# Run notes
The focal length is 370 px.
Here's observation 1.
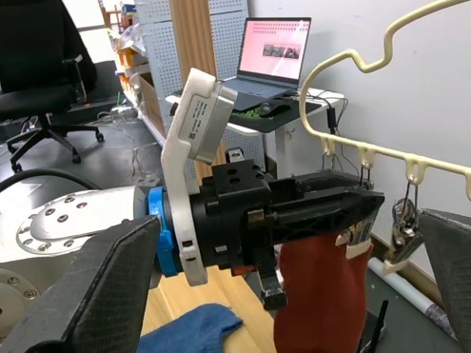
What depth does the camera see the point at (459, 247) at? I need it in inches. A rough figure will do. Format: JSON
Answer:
{"result_in": 3}
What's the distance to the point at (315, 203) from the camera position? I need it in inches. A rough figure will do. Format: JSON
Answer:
{"result_in": 9}
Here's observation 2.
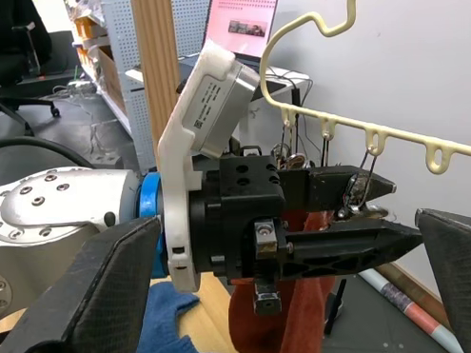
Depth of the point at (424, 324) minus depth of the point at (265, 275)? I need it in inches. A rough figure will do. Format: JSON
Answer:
{"result_in": 36}
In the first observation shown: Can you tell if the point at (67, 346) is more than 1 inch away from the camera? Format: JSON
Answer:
{"result": true}
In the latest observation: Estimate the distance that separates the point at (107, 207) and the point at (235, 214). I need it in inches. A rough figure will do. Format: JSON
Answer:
{"result_in": 2}
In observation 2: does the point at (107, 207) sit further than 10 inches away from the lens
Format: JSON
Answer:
{"result": false}
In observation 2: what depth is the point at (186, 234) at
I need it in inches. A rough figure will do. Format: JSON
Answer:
{"result_in": 6}
